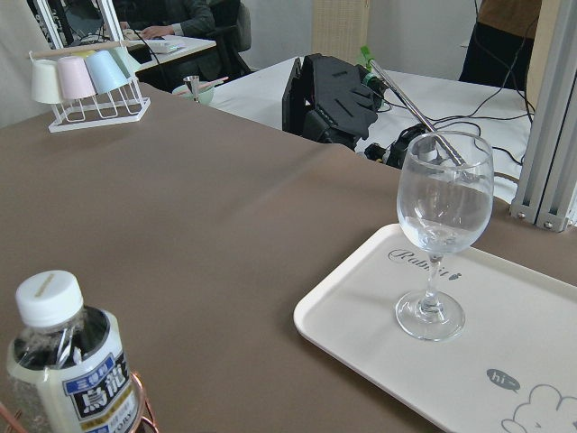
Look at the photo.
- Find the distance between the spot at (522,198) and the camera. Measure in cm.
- About 53.4 centimeters.
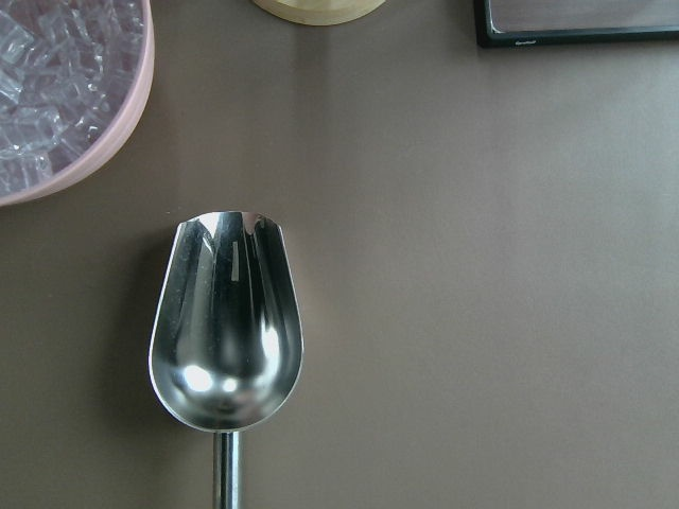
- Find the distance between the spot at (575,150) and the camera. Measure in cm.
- About 38.7 centimeters.
